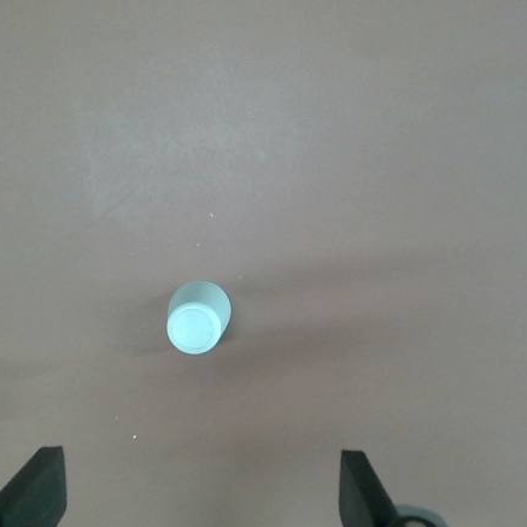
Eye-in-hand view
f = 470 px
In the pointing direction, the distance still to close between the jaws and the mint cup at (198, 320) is 32cm.
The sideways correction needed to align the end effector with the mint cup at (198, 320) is 3cm to the left.
